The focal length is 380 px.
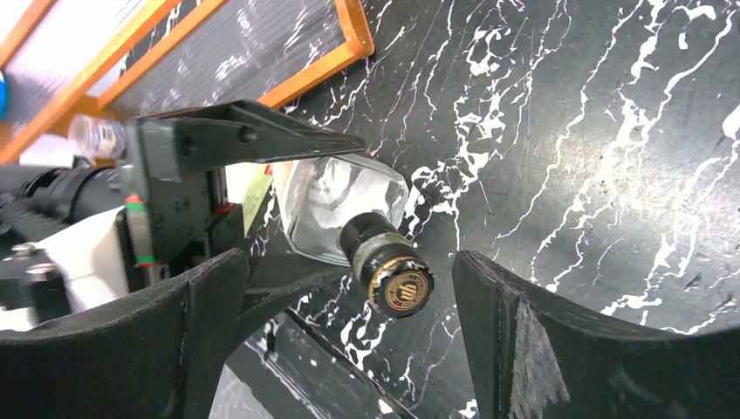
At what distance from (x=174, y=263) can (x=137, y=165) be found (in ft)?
0.184

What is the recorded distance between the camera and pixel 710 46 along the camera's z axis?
10.15 inches

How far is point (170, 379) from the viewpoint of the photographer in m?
0.091

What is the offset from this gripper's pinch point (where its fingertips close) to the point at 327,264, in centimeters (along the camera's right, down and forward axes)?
(-2.0, 1.6, 9.9)

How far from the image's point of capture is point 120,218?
15.2 centimetres

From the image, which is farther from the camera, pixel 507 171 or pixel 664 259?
pixel 507 171

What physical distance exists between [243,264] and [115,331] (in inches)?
2.96

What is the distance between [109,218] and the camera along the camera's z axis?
15.0 centimetres

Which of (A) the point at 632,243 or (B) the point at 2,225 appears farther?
(A) the point at 632,243

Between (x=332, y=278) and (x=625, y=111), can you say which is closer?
(x=332, y=278)

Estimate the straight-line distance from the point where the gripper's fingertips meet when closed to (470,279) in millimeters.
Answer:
47

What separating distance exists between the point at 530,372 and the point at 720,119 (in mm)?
283

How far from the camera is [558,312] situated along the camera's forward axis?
0.084 metres

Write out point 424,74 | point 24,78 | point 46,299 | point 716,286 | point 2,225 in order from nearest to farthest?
point 46,299, point 2,225, point 716,286, point 424,74, point 24,78

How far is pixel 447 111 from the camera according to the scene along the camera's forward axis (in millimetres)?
350

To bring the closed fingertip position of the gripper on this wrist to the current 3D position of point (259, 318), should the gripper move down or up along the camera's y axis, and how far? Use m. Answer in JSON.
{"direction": "down", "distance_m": 0.041}

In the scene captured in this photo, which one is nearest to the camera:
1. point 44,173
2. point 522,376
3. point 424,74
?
point 522,376

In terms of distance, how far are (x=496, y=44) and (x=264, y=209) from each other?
30.9 centimetres

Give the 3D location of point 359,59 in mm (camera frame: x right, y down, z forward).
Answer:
(-12, -162, 397)

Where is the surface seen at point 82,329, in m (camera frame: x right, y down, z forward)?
(-0.055, 0.022, 0.071)

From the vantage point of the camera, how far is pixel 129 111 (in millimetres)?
605

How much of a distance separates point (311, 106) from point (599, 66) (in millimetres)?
279

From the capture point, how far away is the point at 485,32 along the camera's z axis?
0.333 meters

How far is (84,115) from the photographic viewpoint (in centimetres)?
56.5

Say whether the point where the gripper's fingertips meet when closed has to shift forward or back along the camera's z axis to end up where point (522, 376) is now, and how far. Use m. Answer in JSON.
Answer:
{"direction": "back", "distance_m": 0.061}

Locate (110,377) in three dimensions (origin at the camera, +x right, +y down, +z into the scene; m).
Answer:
(-0.048, 0.030, 0.069)

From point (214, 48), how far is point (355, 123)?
25.4cm
